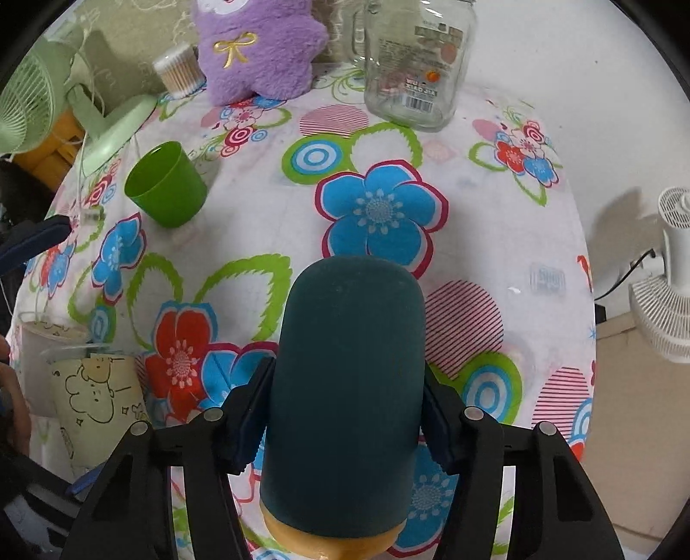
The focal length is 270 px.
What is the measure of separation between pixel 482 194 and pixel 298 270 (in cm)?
14.0

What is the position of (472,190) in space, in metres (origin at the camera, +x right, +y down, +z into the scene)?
(0.093, -0.075, 0.164)

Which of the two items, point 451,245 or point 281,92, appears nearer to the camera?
point 451,245

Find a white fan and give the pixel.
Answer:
(669, 293)

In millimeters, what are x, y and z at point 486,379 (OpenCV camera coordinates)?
(80, 48, 128)

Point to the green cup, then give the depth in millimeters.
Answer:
[166,185], 133 millimeters

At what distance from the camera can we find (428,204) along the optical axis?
0.529ft

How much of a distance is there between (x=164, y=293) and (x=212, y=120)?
18.8 cm

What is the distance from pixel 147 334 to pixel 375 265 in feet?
0.527

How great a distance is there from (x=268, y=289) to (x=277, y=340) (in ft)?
0.100

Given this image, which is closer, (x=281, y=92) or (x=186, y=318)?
(x=186, y=318)

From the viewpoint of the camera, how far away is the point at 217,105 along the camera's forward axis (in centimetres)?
21.4

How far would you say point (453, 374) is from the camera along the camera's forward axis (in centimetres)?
13.0

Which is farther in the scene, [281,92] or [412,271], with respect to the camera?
[281,92]

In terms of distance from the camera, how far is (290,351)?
87 millimetres

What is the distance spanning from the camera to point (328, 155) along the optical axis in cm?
17.8

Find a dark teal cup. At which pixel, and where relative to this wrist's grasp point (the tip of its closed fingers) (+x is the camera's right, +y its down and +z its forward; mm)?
[349, 384], offset (1, -10, -53)

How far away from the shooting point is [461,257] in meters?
0.150

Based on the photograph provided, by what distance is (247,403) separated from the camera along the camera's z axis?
83 mm

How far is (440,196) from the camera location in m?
0.163
